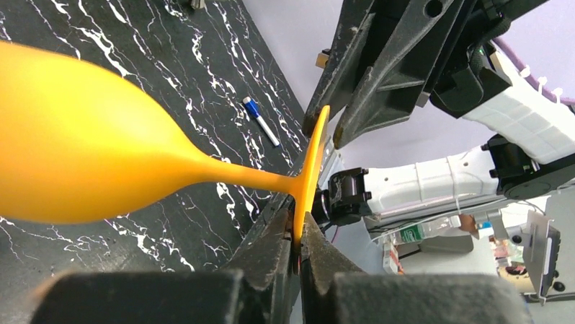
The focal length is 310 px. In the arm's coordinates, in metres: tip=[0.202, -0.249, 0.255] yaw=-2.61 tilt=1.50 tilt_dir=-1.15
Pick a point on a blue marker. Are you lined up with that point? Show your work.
Blue marker: at (251, 107)
Spot straight below the gripper: (64, 281)
Error right in the image ≈ 0.179 m
Error up in the image ≈ 0.342 m
Image right, in the arm's axes = (cos(yaw), sin(yaw)) = (cos(-2.61), sin(-2.61)) = (-0.862, -0.507)
Image up, in the arm's axes = (-sin(yaw), cos(yaw)) = (0.507, -0.862)
Move = error right * image right + error up * image up = 0.179 * (-0.862, -0.507) + 0.342 * (0.507, -0.862) = (0.019, -0.386) m
Target = tip + move = (0.202, -0.249) + (0.019, -0.386) = (0.221, -0.635) m
Length of the move = sqrt(0.019^2 + (-0.386)^2) = 0.386 m
Lined up (within 0.02 m)? 0.386 >= 0.02, so no
